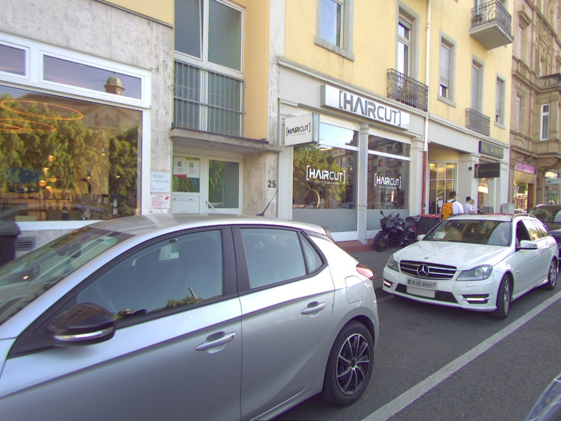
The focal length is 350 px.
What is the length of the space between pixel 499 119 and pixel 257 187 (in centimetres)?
1487

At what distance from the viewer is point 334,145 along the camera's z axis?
31.6ft

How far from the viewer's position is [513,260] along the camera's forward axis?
16.6 feet

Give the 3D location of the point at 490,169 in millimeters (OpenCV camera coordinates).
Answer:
(8992, -1685, 14763)

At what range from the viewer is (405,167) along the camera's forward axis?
12.0 meters

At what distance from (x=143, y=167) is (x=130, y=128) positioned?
1.48 meters

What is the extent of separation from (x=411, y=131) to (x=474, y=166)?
522 cm

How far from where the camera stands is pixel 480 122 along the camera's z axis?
15421 millimetres

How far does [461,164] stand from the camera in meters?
15.4

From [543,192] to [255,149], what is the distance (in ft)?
74.5

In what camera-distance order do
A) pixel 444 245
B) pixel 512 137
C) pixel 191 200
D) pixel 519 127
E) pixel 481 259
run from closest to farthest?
pixel 481 259, pixel 444 245, pixel 191 200, pixel 512 137, pixel 519 127

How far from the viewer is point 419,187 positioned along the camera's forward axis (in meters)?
12.0

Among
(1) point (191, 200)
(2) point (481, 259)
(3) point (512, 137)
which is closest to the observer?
(2) point (481, 259)

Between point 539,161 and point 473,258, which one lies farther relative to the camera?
point 539,161

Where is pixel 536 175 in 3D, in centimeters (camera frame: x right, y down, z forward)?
(1536, -199, 2070)

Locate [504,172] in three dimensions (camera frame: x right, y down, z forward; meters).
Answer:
(11.35, -1.85, 17.47)

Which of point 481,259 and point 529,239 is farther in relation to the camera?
point 529,239

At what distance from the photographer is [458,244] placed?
17.9 feet

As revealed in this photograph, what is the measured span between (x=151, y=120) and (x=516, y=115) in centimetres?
1965

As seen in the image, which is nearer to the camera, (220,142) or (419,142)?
(220,142)

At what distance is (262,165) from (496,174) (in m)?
11.7

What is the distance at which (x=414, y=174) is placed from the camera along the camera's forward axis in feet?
39.5

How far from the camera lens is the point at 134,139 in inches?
270
